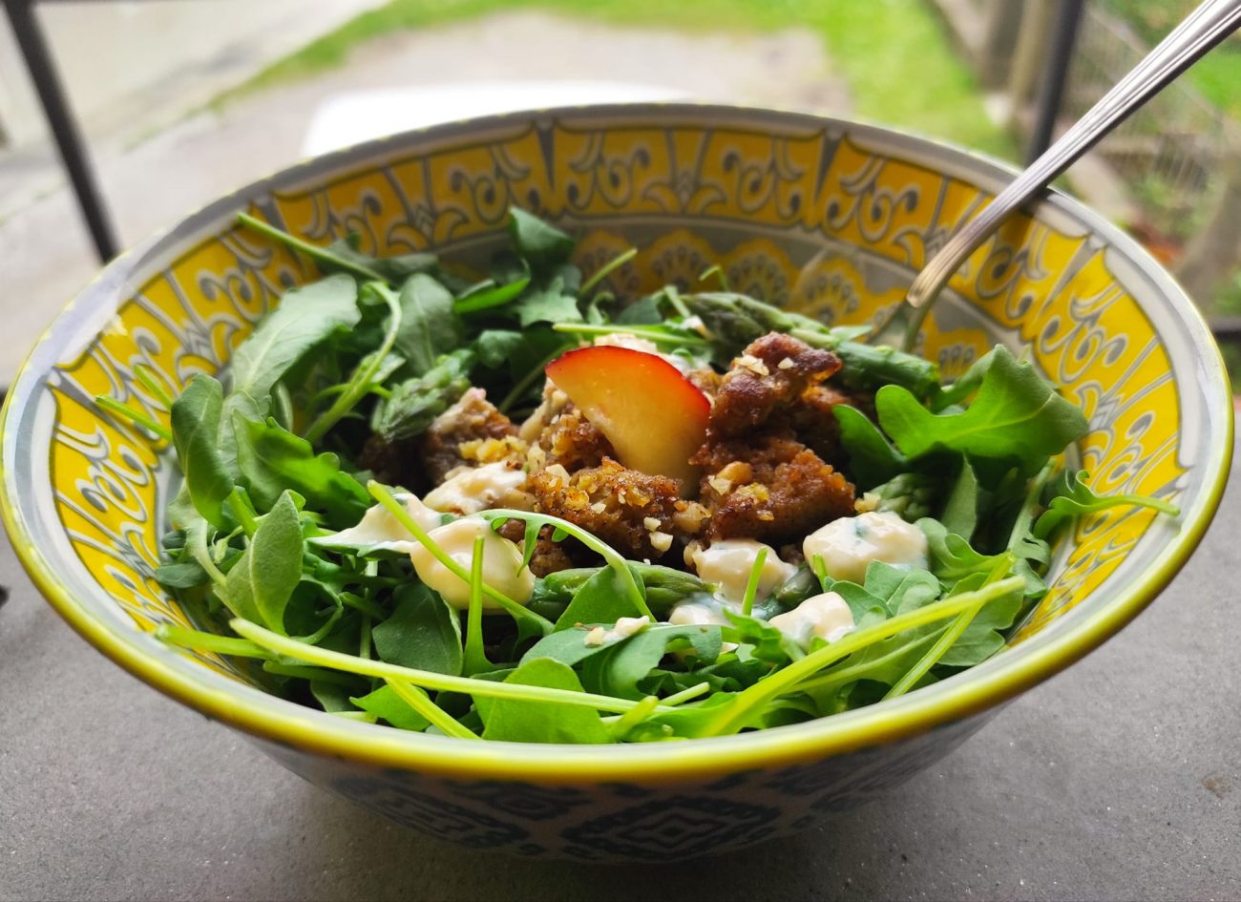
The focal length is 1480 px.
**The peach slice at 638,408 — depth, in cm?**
roughly 25.2 centimeters

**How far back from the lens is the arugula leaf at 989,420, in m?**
roughly 0.237 meters

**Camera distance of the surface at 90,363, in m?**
roughly 0.237 meters

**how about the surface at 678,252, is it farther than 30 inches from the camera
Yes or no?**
no

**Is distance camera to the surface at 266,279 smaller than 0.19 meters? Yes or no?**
no

